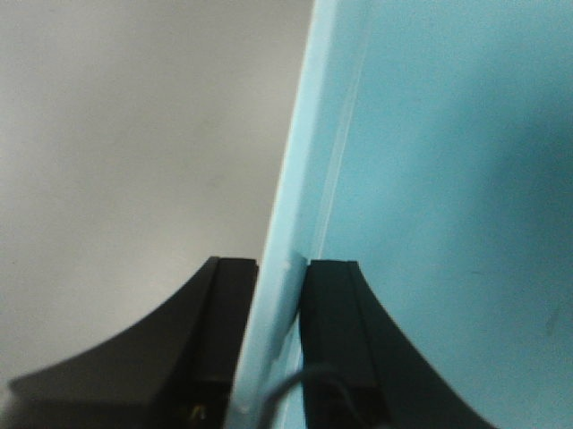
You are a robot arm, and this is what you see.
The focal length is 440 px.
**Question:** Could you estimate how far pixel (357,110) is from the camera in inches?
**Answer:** Approx. 9.5 inches

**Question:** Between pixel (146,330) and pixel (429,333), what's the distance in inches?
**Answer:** Approx. 6.6 inches

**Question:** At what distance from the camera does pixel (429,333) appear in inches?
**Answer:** Approx. 8.3 inches

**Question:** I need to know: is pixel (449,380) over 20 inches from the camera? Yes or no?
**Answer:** No

